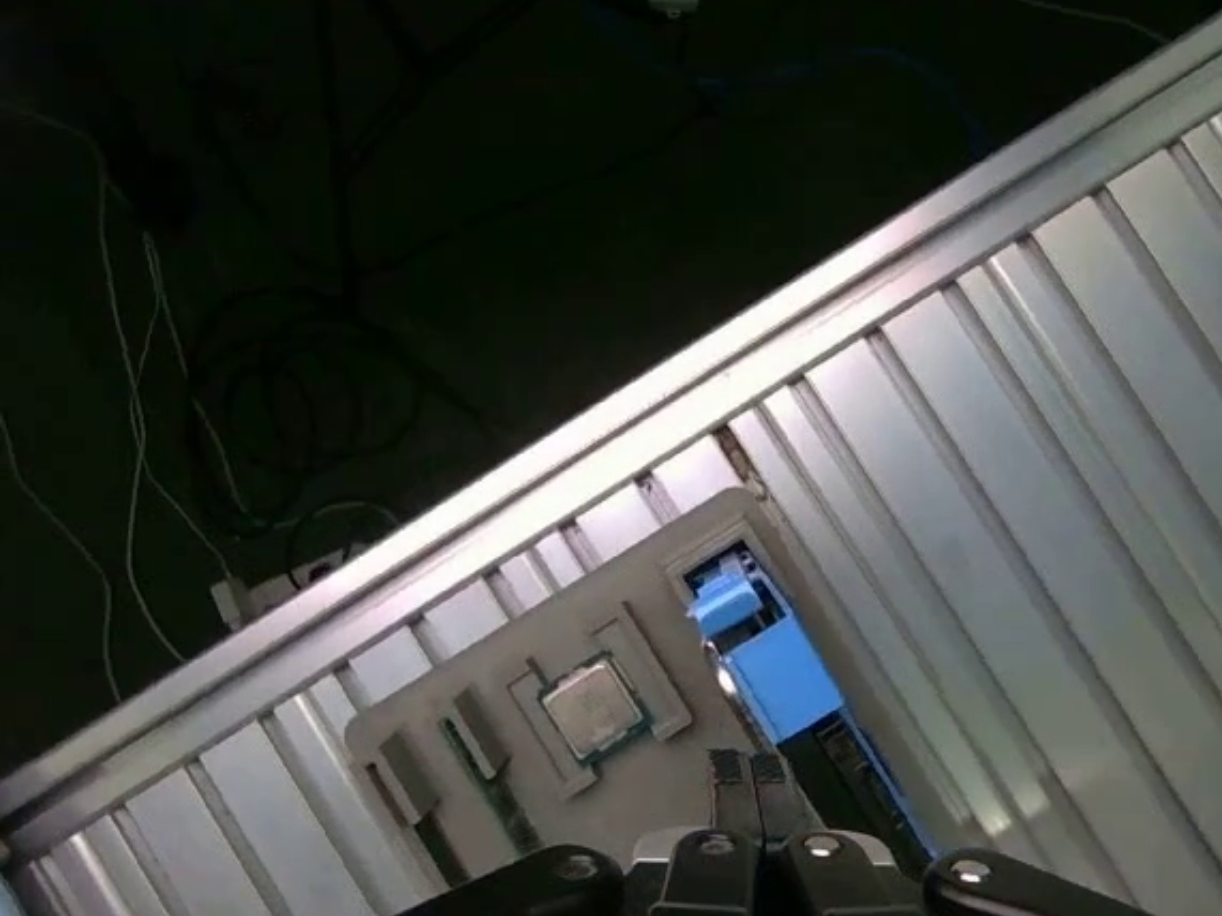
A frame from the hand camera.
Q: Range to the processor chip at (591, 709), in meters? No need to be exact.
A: 0.35 meters.
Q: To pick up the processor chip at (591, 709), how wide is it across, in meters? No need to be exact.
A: Probably around 0.03 meters.
